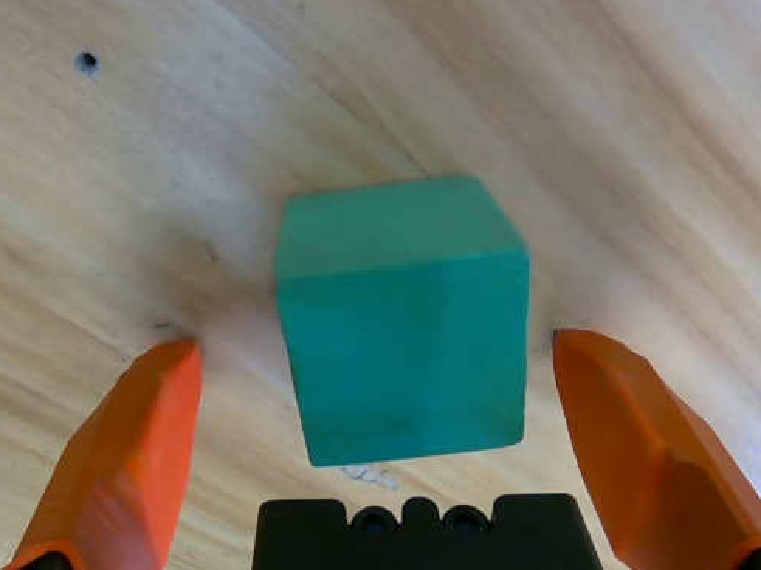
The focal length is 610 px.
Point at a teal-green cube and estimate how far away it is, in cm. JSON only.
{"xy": [402, 279], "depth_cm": 9.6}
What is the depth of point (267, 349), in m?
0.150
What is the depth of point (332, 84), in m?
0.119
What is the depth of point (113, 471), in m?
0.096
